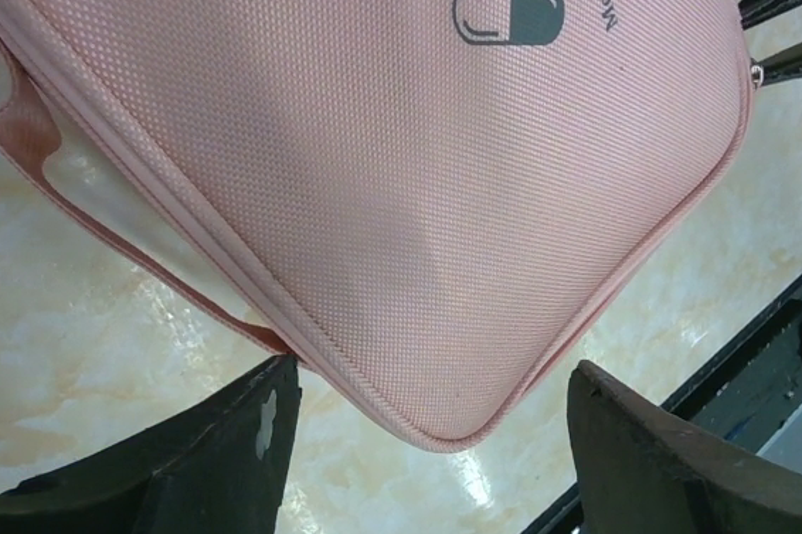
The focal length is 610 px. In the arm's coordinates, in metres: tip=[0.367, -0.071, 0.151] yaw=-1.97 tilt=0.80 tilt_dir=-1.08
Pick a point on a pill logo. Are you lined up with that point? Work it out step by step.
Pill logo: pixel (507, 13)
Where the gripper would land, going straight down: (379, 346)
Gap right in the picture ~ 0.040 m
Gap up in the picture ~ 0.088 m
Picture right, in the arm's axes = (cos(yaw), sin(yaw)) = (cos(-1.97), sin(-1.97)) = (-0.389, -0.921)
Picture up, in the arm's axes = (-sin(yaw), cos(yaw)) = (0.921, -0.389)
Move = gap right * picture right + gap up * picture up = 0.040 * (-0.389, -0.921) + 0.088 * (0.921, -0.389) = (0.065, -0.071) m
Goal = tip + move = (0.367, -0.071) + (0.065, -0.071) = (0.432, -0.142) m
Length of the move = sqrt(0.065**2 + (-0.071)**2) = 0.096 m
Lined up (within 0.02 m)? 0.096 >= 0.02, so no
